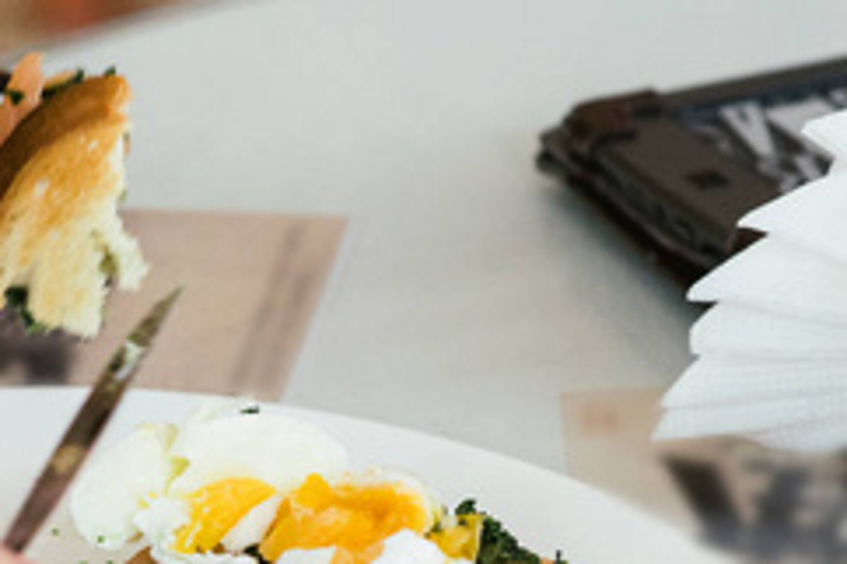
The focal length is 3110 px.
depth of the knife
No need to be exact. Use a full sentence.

Along the camera's viewing axis, the knife is 25 inches out.

